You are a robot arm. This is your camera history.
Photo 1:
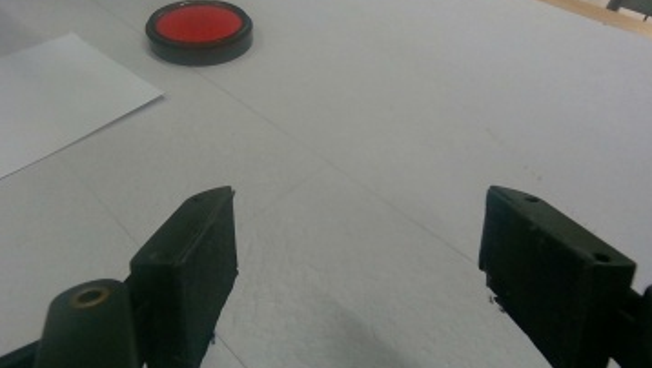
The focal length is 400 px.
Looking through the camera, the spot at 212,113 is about 218 millimetres away.
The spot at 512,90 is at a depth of 254 millimetres.
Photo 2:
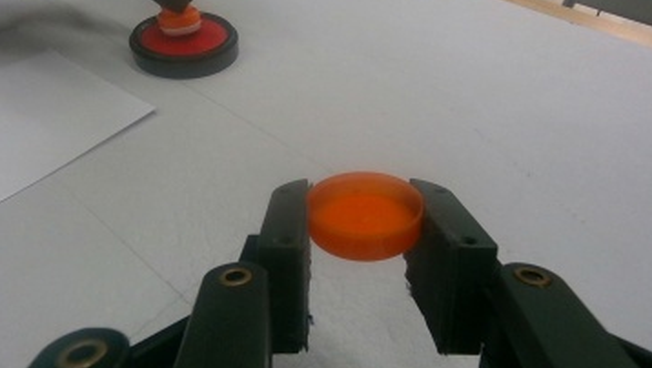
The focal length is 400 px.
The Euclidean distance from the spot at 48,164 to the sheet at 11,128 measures 39 millimetres.
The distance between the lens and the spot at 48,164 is 189 millimetres.
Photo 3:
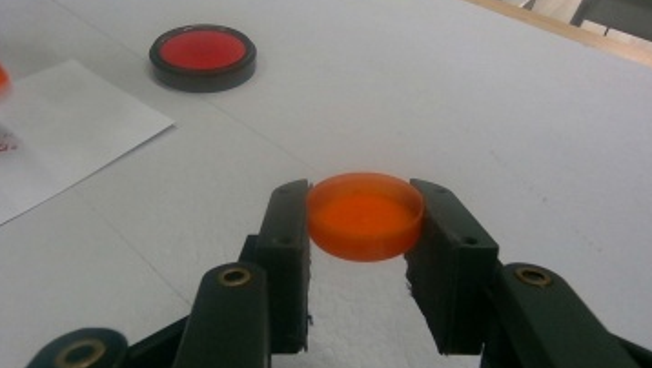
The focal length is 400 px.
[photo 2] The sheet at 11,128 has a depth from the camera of 204 millimetres.
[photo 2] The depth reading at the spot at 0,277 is 148 millimetres.
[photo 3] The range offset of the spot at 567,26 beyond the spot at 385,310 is 273 millimetres.
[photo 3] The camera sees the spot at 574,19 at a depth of 1415 millimetres.
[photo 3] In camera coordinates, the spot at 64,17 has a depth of 301 millimetres.
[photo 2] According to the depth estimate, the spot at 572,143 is 232 millimetres from the camera.
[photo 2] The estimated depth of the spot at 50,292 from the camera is 145 millimetres.
